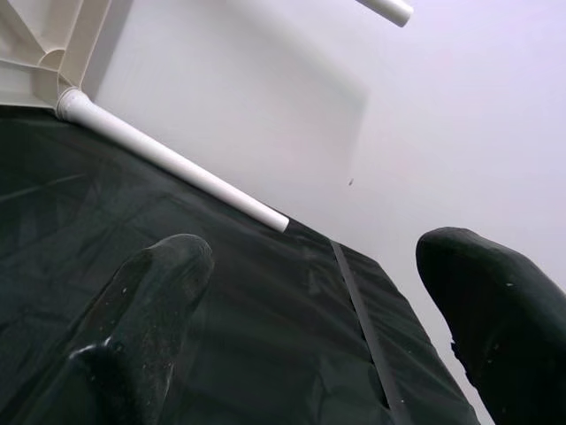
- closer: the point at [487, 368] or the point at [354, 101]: The point at [487, 368]
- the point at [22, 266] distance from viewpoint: 232 mm
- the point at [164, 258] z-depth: 77 mm
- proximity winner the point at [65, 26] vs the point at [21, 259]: The point at [21, 259]
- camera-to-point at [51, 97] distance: 500 mm
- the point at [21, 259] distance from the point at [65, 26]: 384 mm
